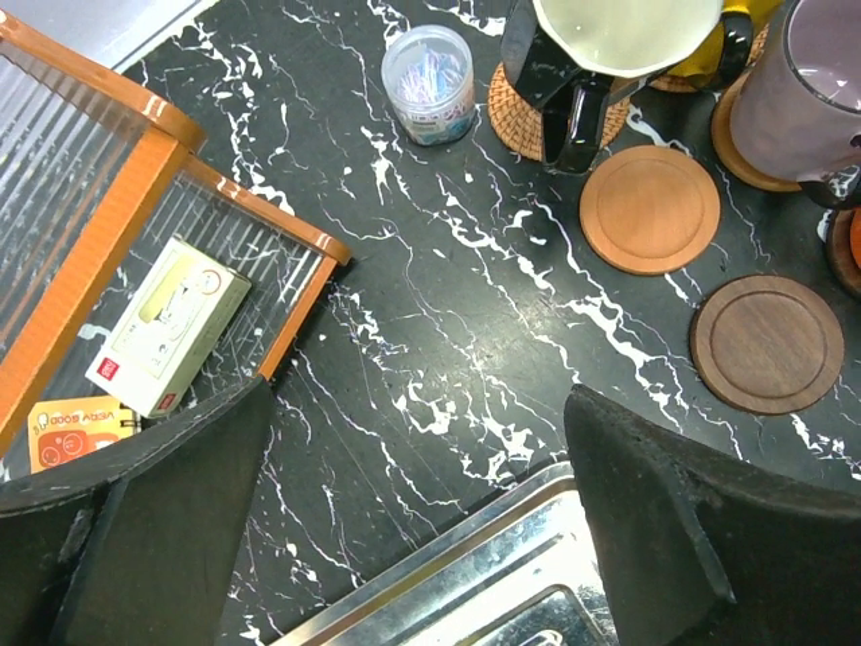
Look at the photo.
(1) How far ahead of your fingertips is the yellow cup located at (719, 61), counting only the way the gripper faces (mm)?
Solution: ~214 mm
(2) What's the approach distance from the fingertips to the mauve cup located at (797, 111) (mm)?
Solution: ~188 mm
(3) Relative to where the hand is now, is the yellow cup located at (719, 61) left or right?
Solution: right
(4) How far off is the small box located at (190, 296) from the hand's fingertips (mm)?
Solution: ~253 mm
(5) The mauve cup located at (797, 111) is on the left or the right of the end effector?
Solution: right
